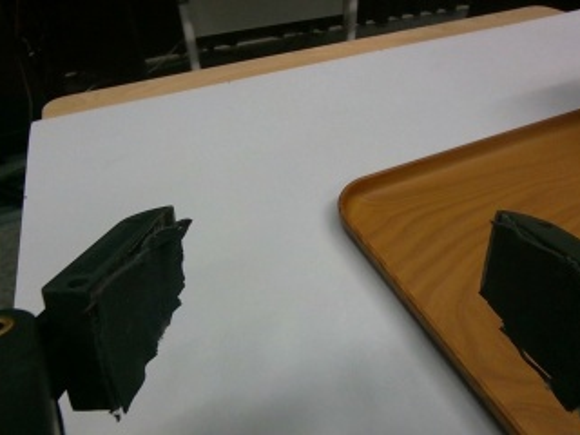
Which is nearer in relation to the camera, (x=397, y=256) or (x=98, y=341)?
(x=98, y=341)

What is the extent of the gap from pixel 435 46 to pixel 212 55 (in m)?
1.582

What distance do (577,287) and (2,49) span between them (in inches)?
62.66

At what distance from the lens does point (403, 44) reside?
1.817 ft

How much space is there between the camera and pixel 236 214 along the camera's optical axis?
10.83 inches

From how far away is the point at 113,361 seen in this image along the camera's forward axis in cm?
7.0

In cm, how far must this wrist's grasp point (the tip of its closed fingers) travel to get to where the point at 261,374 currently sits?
10.5

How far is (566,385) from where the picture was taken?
0.243 feet

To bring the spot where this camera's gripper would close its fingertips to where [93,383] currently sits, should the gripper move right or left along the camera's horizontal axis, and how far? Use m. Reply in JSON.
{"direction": "left", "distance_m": 0.046}

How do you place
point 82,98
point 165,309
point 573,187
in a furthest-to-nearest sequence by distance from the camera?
point 82,98 → point 573,187 → point 165,309

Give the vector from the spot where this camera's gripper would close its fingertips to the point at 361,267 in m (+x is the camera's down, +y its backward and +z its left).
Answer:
(0.022, -0.123, -0.032)

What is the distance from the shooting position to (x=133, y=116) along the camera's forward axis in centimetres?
38.5

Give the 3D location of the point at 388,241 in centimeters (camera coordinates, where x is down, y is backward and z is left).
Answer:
(1.5, -24.7, -6.2)

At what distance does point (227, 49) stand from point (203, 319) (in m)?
1.957

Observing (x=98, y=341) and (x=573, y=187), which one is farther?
(x=573, y=187)

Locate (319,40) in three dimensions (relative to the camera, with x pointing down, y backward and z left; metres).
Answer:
(-0.894, -1.985, -0.152)

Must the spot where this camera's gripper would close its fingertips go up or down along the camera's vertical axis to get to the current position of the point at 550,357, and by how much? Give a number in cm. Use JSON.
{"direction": "down", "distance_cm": 2.1}

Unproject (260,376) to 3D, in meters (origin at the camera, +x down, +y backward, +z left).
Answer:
(0.076, -0.189, 0.014)

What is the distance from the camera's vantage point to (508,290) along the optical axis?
90mm

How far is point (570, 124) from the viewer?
341 mm

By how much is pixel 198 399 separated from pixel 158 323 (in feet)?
0.371

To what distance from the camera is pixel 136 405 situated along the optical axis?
181 mm

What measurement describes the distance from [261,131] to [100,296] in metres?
0.304

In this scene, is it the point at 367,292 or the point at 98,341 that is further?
the point at 367,292

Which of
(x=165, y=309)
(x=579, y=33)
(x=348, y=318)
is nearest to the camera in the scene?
(x=165, y=309)

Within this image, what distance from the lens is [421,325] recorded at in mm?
205

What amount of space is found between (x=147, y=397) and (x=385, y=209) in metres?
0.182
